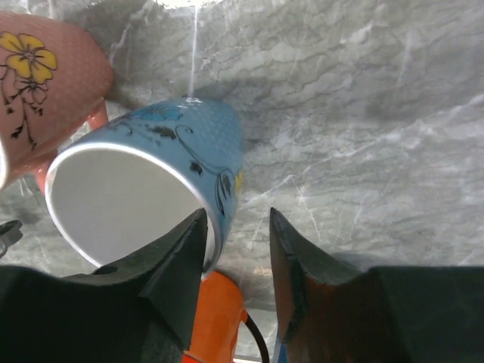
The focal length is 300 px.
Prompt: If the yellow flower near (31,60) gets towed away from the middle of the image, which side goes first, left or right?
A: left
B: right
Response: A

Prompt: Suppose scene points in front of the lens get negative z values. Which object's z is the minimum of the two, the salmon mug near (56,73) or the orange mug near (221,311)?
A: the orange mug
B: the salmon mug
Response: A

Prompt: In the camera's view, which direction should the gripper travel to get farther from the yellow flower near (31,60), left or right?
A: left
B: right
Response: B

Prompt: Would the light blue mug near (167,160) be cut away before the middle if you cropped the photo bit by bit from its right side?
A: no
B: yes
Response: A

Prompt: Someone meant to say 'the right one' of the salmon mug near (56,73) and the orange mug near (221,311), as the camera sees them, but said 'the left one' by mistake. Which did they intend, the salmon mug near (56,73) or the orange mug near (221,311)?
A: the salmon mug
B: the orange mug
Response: B

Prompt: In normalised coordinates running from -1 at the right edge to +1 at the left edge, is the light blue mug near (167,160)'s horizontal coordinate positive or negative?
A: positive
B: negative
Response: A

